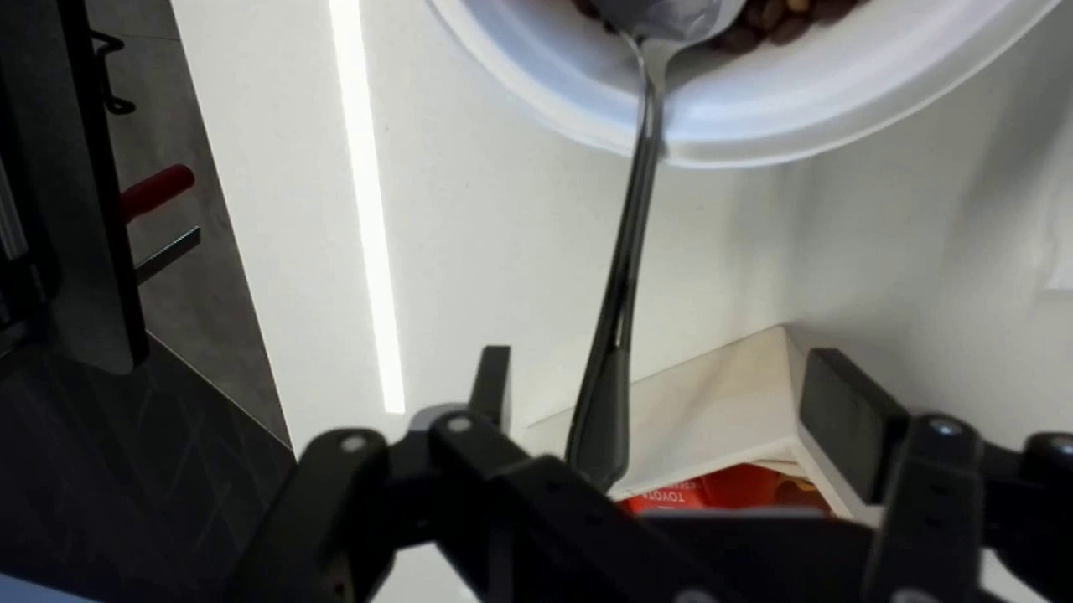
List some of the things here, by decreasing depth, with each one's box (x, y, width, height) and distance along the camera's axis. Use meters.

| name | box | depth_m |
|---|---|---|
| brown bean | [713, 23, 50, 31] | 0.171 |
| brown bean | [770, 14, 42, 31] | 0.165 |
| white bowl | [429, 0, 631, 168] | 0.157 |

